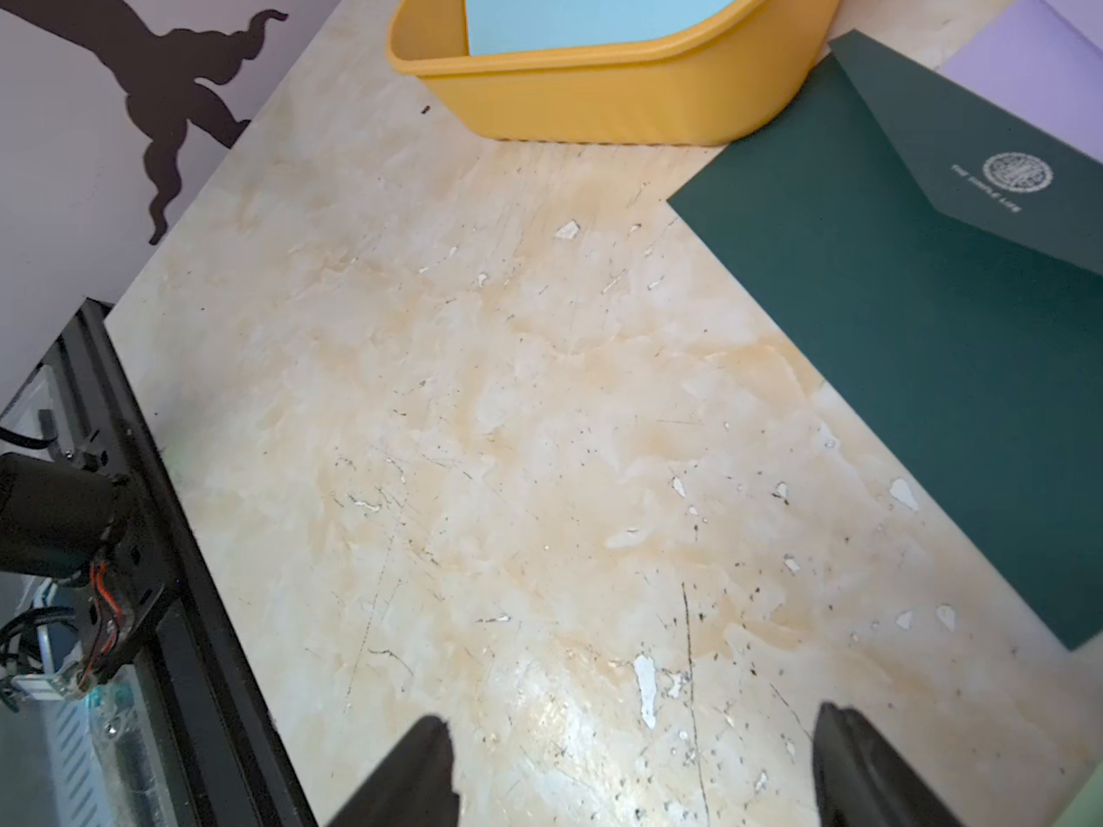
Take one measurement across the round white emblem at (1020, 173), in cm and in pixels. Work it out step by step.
Real size ≈ 2.2 cm
Edge pixels: (983, 173), (1051, 173)
Size in pixels = 1051 - 983 = 68 px
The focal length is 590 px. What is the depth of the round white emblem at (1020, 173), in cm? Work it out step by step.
Depth = focal length * real size / size in pixels = 590 * 2.2 / 68 = 19.1 cm
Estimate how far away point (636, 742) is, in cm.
19.8
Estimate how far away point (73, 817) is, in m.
0.31
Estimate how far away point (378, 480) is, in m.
0.30
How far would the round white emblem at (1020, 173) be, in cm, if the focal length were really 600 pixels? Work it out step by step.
Depth = focal length * real size / size in pixels = 600 * 2.2 / 68 = 19.4 cm
